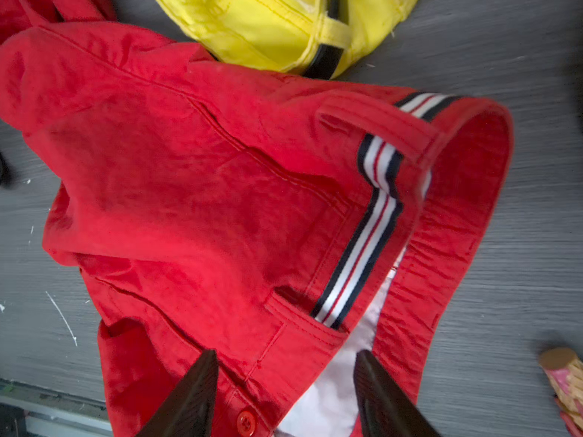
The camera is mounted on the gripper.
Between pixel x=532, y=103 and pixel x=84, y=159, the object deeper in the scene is pixel x=84, y=159.
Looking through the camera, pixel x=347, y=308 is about 6.4 in away.
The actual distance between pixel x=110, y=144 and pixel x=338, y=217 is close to 8.2 in.
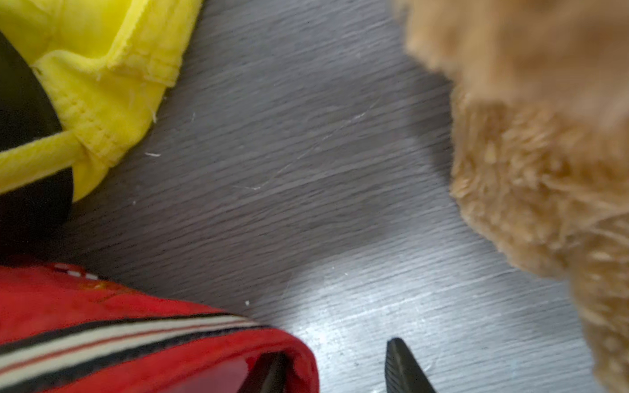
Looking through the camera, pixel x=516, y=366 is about 5.3 in away.
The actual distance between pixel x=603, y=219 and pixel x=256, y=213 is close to 4.8 in.
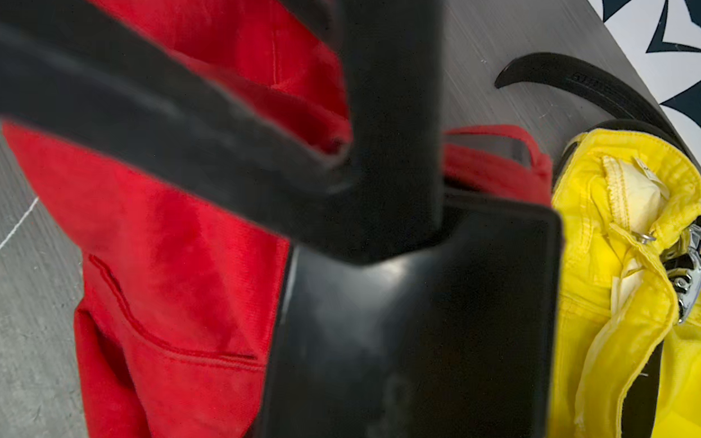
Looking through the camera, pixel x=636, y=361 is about 9.8 in away.
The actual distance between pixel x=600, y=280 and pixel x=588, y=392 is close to 3.2 in.
